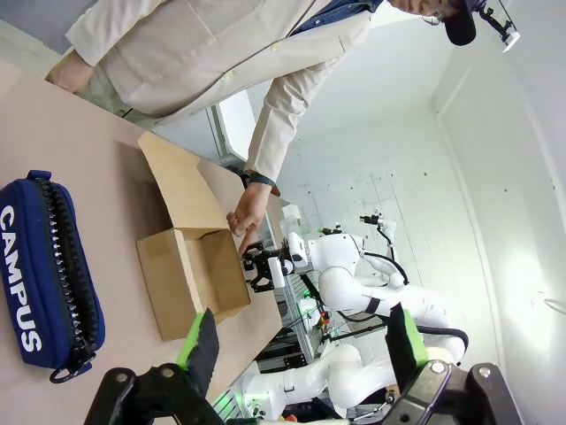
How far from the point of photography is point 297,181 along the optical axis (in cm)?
342.1

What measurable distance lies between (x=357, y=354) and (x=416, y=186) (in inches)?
103.50

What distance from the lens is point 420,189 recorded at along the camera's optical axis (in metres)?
3.18

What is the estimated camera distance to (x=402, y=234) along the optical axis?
3200mm

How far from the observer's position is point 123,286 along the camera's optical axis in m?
0.46

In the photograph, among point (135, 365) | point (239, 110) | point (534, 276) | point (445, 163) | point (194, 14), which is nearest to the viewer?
point (135, 365)

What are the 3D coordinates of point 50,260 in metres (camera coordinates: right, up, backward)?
(-0.230, -0.043, -0.256)

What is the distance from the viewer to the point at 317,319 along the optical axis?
6.888 ft

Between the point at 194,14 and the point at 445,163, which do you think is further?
the point at 445,163

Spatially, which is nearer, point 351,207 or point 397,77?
point 397,77

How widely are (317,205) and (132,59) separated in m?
2.92

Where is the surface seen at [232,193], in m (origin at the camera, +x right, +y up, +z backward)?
(-0.172, 0.080, -1.061)

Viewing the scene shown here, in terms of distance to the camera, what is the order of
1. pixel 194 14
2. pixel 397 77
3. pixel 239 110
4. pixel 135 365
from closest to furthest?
pixel 135 365, pixel 194 14, pixel 239 110, pixel 397 77

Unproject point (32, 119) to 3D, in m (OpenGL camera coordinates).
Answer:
(-0.358, 0.139, -0.340)

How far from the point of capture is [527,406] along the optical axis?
220.8cm

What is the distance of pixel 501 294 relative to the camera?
2.73 metres

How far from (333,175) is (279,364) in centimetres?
202.6

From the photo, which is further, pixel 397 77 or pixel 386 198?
pixel 386 198

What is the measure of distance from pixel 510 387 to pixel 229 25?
4.21 metres

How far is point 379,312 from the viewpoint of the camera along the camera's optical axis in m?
0.81

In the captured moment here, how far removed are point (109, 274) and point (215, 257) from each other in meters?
0.32

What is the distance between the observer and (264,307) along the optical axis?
1.02 metres

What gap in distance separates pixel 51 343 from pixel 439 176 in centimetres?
352.6
